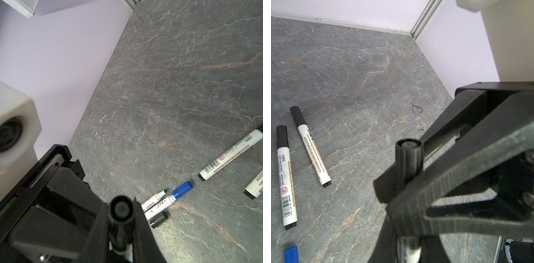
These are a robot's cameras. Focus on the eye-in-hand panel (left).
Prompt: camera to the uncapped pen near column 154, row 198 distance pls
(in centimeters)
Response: 29.6 cm

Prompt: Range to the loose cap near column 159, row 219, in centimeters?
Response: 28.0 cm

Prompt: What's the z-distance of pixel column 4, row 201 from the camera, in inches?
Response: 3.9 in

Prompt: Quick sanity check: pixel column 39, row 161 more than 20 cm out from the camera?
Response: No

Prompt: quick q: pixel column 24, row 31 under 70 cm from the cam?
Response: Yes

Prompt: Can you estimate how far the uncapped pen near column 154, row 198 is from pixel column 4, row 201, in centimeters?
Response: 24.9 cm

